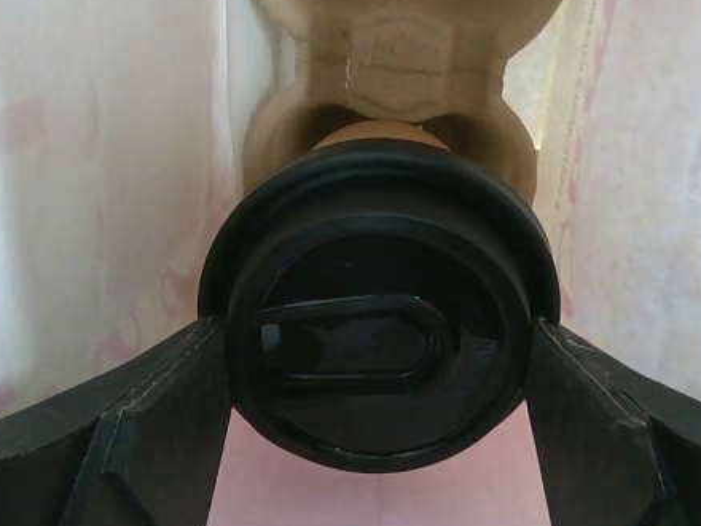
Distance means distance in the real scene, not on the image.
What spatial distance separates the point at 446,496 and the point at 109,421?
19.9cm

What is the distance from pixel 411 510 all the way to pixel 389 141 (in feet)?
0.576

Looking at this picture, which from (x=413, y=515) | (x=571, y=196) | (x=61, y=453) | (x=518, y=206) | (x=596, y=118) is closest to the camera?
(x=61, y=453)

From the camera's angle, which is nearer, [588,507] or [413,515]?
[588,507]

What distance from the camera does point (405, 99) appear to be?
21.9cm

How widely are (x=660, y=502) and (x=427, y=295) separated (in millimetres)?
68

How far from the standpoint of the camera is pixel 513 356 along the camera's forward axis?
0.462ft

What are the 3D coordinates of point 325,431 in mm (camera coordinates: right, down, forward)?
(-6, 40, 151)

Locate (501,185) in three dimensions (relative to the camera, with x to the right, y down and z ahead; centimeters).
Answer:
(3.3, -1.7, 13.7)

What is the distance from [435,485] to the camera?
26.2 centimetres

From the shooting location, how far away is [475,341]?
0.141 meters

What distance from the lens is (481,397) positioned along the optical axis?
5.75 inches

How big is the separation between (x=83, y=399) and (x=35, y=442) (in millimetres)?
18

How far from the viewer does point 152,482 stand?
0.101 m

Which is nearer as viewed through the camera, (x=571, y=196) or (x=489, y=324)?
(x=489, y=324)

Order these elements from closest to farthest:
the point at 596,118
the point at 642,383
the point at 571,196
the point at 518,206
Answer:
the point at 642,383 → the point at 518,206 → the point at 596,118 → the point at 571,196

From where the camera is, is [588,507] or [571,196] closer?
[588,507]

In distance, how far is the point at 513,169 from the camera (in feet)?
0.764

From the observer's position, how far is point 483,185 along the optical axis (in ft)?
0.445

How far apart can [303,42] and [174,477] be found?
0.147 m

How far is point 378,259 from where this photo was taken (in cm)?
13.6

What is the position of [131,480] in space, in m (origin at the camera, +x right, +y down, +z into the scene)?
(-0.031, 0.031, 0.093)

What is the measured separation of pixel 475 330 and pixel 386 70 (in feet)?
0.364
